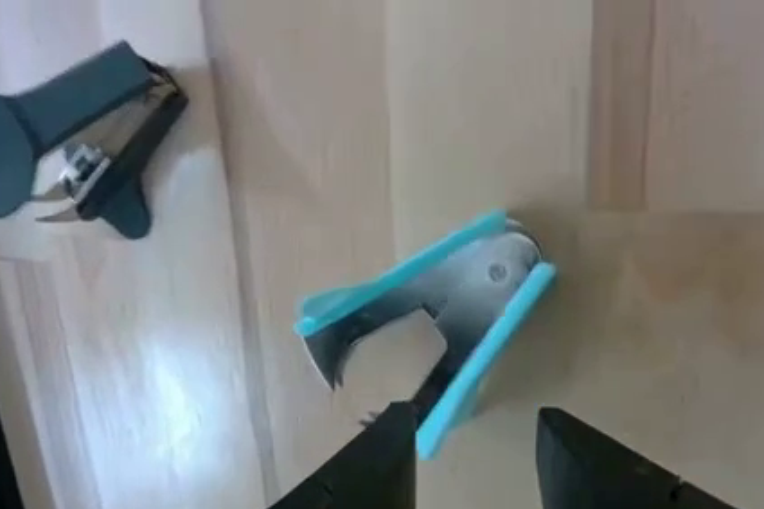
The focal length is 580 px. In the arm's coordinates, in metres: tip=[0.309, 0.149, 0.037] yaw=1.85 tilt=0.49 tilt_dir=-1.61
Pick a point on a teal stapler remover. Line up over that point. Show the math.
Teal stapler remover: at (477, 283)
Where the gripper would land: (525, 388)
Gap right in the image ~ -0.007 m
Gap up in the image ~ 0.025 m
Image right, in the arm's axes = (cos(yaw), sin(yaw)) = (cos(1.85), sin(1.85)) = (-0.276, 0.961)
Image up, in the arm's axes = (-sin(yaw), cos(yaw)) = (-0.961, -0.276)
Move = gap right * image right + gap up * image up = -0.007 * (-0.276, 0.961) + 0.025 * (-0.961, -0.276) = (-0.022, -0.014) m
Target = tip + move = (0.309, 0.149) + (-0.022, -0.014) = (0.287, 0.135) m
Length of the move = sqrt((-0.022)**2 + (-0.014)**2) = 0.026 m
Lined up before moving (within 0.02 m)? 0.026 >= 0.02, so no
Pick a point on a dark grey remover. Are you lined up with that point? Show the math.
Dark grey remover: at (85, 98)
Where the gripper would land: (525, 388)
Gap right in the image ~ -0.097 m
Gap up in the image ~ 0.067 m
Image right, in the arm's axes = (cos(yaw), sin(yaw)) = (cos(1.85), sin(1.85)) = (-0.276, 0.961)
Image up, in the arm's axes = (-sin(yaw), cos(yaw)) = (-0.961, -0.276)
Move = gap right * image right + gap up * image up = -0.097 * (-0.276, 0.961) + 0.067 * (-0.961, -0.276) = (-0.038, -0.112) m
Target = tip + move = (0.309, 0.149) + (-0.038, -0.112) = (0.271, 0.037) m
Length of the move = sqrt((-0.038)**2 + (-0.112)**2) = 0.118 m
Lined up (within 0.02 m)? 0.118 >= 0.02, so no
